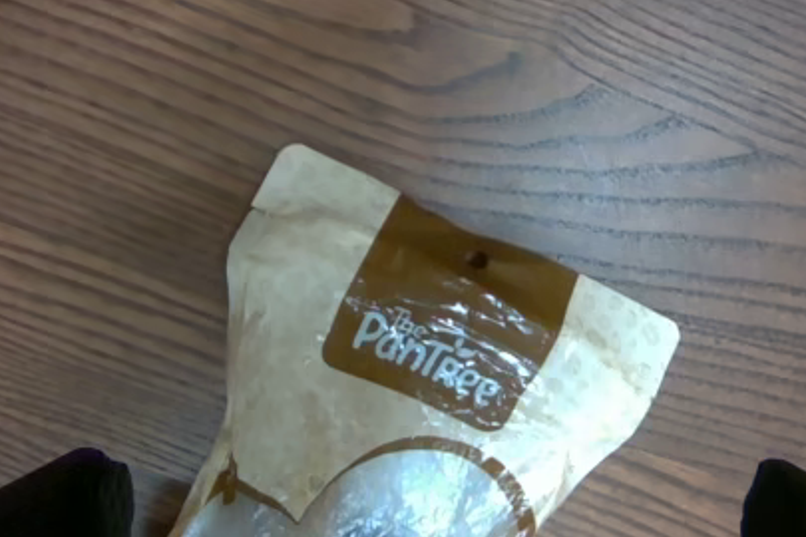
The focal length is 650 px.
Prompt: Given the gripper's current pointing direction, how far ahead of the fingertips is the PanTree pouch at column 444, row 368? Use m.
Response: 0.108 m

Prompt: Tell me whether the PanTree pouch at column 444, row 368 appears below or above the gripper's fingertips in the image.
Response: above

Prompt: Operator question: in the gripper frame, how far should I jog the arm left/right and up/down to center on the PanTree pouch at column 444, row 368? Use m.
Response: 0.004 m right / 0.056 m down

